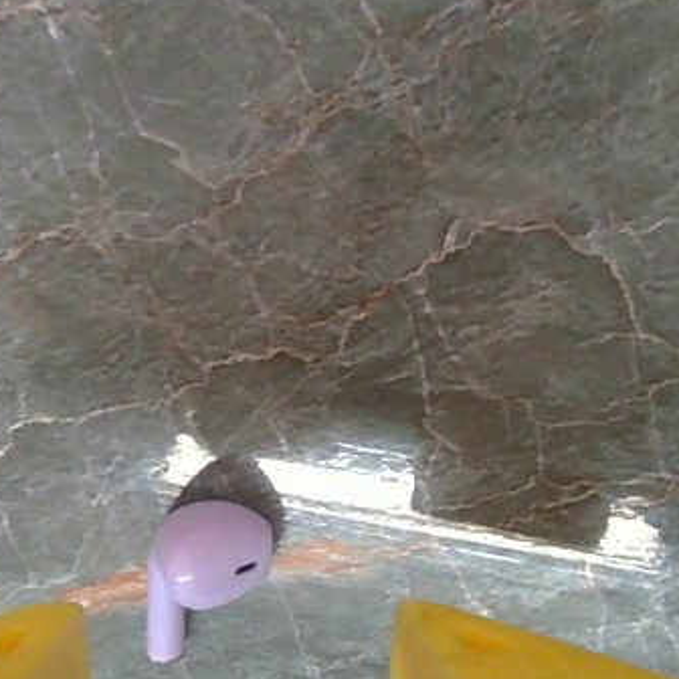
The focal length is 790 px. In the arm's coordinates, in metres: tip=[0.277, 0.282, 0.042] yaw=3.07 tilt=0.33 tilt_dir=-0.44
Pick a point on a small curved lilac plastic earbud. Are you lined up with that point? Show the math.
Small curved lilac plastic earbud: pixel (213, 546)
Going straight down, the gripper lands at: (280, 547)
Offset right in the image ≈ -0.008 m
Offset up in the image ≈ 0.001 m
Image right, in the arm's axes = (cos(yaw), sin(yaw)) = (cos(3.07), sin(3.07)) = (-0.997, 0.072)
Image up, in the arm's axes = (-sin(yaw), cos(yaw)) = (-0.072, -0.997)
Move = offset right * image right + offset up * image up = -0.008 * (-0.997, 0.072) + 0.001 * (-0.072, -0.997) = (0.008, -0.002) m
Goal = tip + move = (0.277, 0.282) + (0.008, -0.002) = (0.285, 0.280) m
Distance to move = sqrt(0.008^2 + (-0.002)^2) = 0.008 m
Lined up (within 0.02 m)? 0.008 < 0.02, so yes
